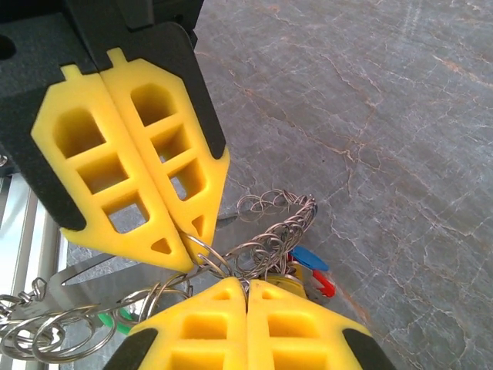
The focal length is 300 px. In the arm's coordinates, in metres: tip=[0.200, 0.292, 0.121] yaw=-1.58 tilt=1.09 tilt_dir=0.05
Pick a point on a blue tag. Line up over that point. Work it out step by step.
Blue tag: pixel (300, 253)
Spot straight below the gripper: (270, 347)
Offset right in the picture ≈ 0.021 m
Offset up in the picture ≈ 0.040 m
Picture right, in the arm's axes = (cos(yaw), sin(yaw)) = (cos(-1.58), sin(-1.58)) = (-0.009, -1.000)
Picture up, in the arm's axes = (-sin(yaw), cos(yaw)) = (1.000, -0.009)
Move = offset right · picture right + offset up · picture up = 0.021 · (-0.009, -1.000) + 0.040 · (1.000, -0.009) = (0.040, -0.021) m
New position = tip + move = (0.200, 0.292) + (0.040, -0.021) = (0.240, 0.271) m
Length of the move = √(0.040² + (-0.021)²) = 0.045 m
Lined up to begin with (within 0.02 m)? 0.045 ≥ 0.02, so no
